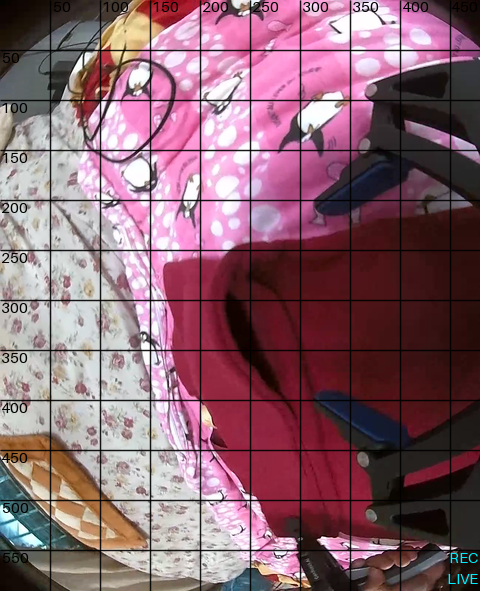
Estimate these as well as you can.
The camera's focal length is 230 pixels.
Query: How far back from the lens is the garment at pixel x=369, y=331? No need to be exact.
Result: 110 millimetres
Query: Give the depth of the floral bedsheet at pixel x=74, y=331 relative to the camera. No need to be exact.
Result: 282 millimetres
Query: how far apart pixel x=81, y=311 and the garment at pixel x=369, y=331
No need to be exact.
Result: 374 millimetres
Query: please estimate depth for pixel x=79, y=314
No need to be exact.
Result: 282 millimetres
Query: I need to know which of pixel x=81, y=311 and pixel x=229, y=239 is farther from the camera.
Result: pixel x=81, y=311
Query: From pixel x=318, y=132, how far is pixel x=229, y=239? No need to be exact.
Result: 102 millimetres
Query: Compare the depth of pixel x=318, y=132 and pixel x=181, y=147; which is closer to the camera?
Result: pixel x=318, y=132
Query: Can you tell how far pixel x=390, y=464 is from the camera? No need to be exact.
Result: 49 millimetres
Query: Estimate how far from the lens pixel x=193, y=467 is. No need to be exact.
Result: 310 millimetres
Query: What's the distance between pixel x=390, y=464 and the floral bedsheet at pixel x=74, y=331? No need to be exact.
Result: 407 millimetres
